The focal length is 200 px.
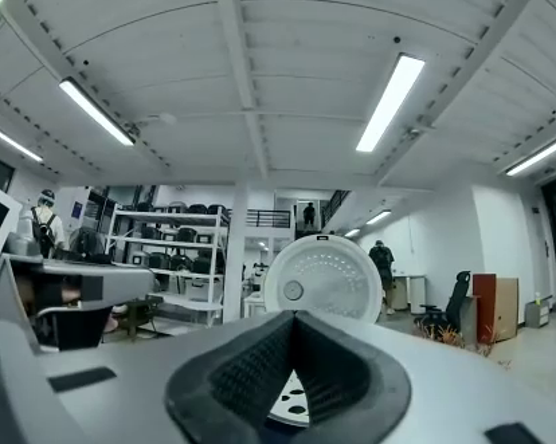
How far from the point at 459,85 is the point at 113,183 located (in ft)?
19.393

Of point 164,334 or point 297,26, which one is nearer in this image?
point 297,26

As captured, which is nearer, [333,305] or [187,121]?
[333,305]

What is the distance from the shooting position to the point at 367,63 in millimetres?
1381

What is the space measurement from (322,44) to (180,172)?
124.74 inches

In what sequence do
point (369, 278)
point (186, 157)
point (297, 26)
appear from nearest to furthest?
1. point (369, 278)
2. point (297, 26)
3. point (186, 157)

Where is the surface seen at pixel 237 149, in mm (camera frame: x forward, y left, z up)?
(2927, 627, 1085)

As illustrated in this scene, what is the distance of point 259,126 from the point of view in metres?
2.357

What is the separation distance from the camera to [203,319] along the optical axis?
2779 millimetres

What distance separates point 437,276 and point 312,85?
3.608 meters

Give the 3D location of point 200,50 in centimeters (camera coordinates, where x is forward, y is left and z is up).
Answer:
(138.9, 70.7, 148.1)

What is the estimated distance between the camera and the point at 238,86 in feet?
5.253

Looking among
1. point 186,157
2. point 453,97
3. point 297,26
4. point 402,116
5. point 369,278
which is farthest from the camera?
point 186,157

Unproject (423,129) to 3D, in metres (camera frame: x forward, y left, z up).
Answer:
(1.723, -1.547, 0.992)

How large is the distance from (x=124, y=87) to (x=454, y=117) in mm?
3828

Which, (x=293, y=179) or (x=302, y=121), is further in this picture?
(x=293, y=179)

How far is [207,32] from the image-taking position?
123.0cm

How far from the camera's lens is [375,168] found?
3.101m

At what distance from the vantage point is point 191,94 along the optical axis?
6.224 ft

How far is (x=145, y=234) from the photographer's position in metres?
2.994

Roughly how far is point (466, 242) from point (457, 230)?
0.272 metres

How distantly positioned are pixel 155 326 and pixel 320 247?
124.81 inches

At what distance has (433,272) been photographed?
3015 millimetres
